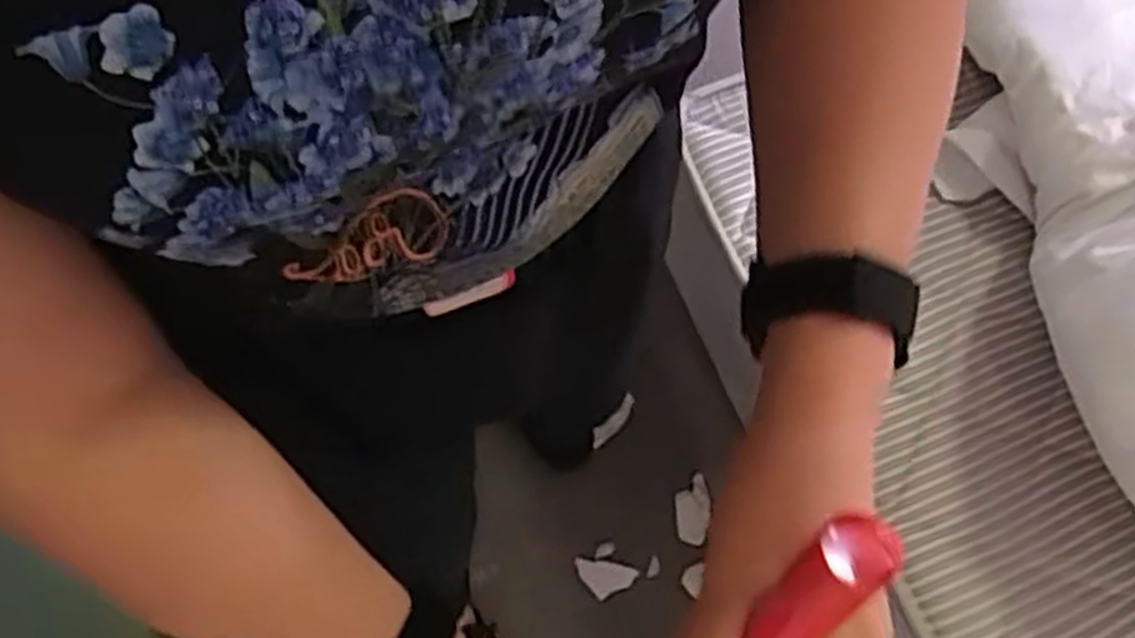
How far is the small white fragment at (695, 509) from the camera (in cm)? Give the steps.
Opposite edges: (698, 471), (697, 547)
True size ≈ 9.5 cm
Size in the image = sqrt((698 - 697)^2 + (547 - 471)^2) = 76 px
Focal length ≈ 1000 px
Distance = focal length * true size / size in the image = 1000 * 9.5 / 76 = 125.0 cm
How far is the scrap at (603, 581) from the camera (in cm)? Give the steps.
Opposite edges: (574, 565), (640, 572)
True size ≈ 8.1 cm
Size in the image = sqrt((640 - 574)^2 + (572 - 565)^2) = 66 px
Distance = focal length * true size / size in the image = 1000 * 8.1 / 66 = 122.7 cm
